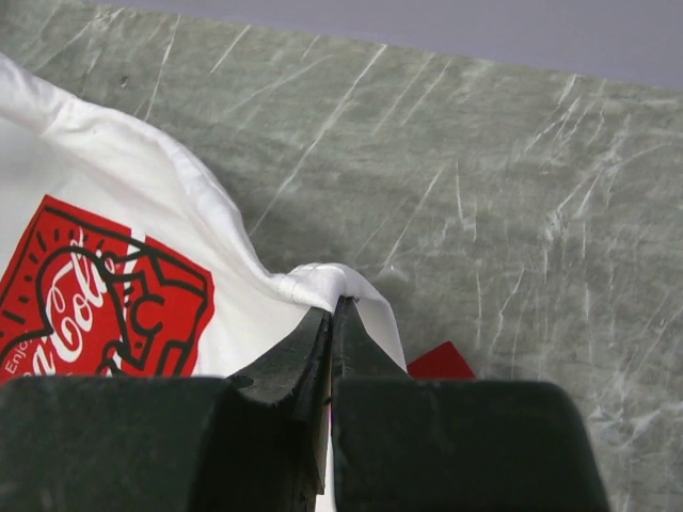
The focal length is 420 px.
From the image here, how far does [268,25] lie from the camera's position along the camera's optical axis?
418 millimetres

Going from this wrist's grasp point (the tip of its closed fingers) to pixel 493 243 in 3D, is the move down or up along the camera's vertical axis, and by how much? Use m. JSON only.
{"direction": "up", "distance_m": 0.026}

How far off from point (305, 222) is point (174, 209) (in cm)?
11.3

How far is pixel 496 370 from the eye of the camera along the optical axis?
296mm

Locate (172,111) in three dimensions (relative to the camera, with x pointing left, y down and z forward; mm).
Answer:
(182, -146, 428)

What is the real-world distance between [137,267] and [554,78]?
40.0 centimetres

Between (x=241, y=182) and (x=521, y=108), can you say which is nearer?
(x=521, y=108)

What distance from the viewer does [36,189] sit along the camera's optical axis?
1.465ft

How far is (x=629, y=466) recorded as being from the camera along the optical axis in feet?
0.867

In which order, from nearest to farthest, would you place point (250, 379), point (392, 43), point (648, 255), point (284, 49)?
point (250, 379), point (648, 255), point (392, 43), point (284, 49)

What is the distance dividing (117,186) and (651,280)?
440 mm

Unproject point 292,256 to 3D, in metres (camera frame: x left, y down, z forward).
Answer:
(0.048, 0.002, 0.356)

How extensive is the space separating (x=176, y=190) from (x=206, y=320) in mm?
112

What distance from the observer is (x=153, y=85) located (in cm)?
44.3

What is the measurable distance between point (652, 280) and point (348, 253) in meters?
0.218

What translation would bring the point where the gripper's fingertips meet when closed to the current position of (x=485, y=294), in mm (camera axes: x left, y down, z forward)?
(-106, 12, 161)

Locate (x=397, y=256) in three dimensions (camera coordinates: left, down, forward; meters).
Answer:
(-0.038, 0.002, 0.333)

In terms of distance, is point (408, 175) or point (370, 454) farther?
point (408, 175)

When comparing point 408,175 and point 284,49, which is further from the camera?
point 284,49

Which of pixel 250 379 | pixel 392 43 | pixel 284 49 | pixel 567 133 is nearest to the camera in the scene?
pixel 250 379

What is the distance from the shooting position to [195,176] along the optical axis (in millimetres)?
308

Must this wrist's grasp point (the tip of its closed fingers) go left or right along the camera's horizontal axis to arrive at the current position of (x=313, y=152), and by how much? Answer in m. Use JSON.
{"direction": "left", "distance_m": 0.027}

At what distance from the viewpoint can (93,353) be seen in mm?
385

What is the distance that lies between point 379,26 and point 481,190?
18.1 cm

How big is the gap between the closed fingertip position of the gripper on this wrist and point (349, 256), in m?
0.195

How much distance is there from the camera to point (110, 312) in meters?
0.390

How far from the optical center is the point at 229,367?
0.343m
